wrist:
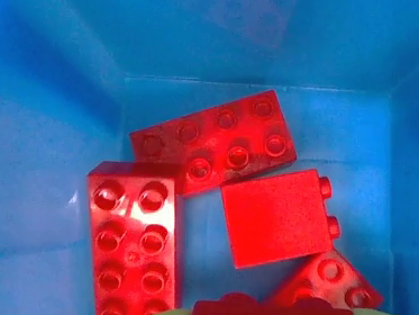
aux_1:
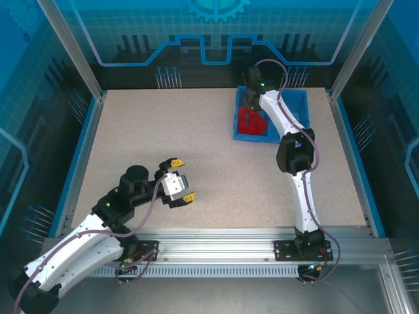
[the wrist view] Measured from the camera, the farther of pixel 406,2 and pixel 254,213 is pixel 254,213.
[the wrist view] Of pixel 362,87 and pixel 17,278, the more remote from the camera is pixel 362,87.
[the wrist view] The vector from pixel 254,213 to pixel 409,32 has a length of 8.5 centimeters.
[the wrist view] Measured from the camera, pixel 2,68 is 11.1 centimeters away.
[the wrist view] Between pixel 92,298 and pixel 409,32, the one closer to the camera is pixel 409,32.
